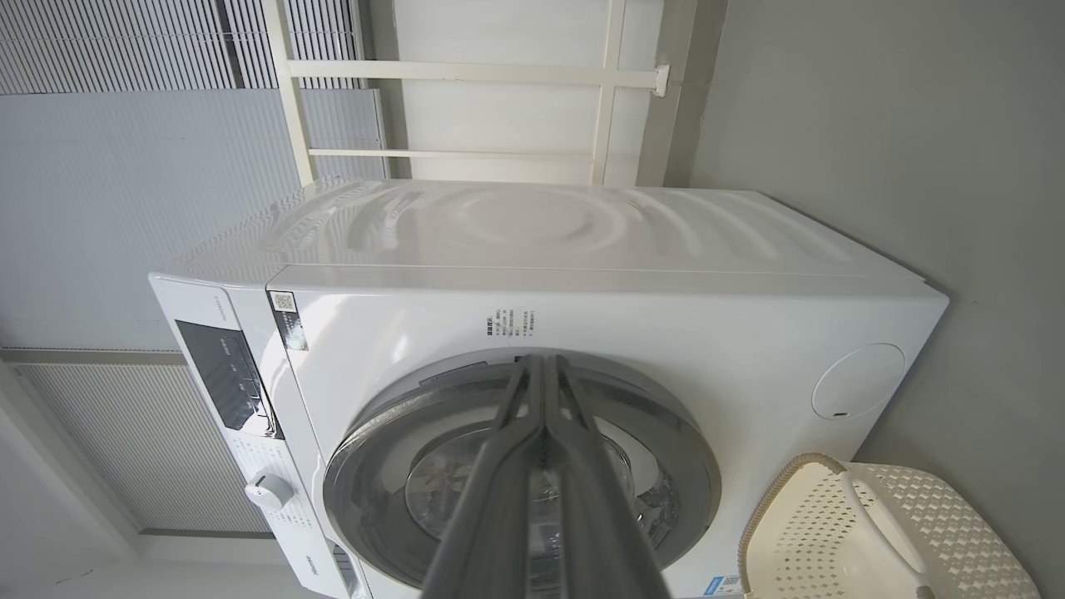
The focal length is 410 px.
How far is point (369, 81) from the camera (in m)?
1.044
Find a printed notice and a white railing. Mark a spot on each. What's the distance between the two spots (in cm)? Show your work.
Printed notice: at (508, 323), depth: about 38.1 cm
White railing: at (604, 77), depth: about 96.6 cm
Offset in the image plane: about 58.8 cm
Depth offset = 96.6 - 38.1 = 58.5 cm
Straight-line distance = sqrt(offset in the image plane^2 + depth offset^2) = sqrt(58.8^2 + 58.5^2) = 82.9 cm
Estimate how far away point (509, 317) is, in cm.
37.7
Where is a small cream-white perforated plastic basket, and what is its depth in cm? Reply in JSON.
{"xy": [834, 550], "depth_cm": 51.5}
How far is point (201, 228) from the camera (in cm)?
122.4
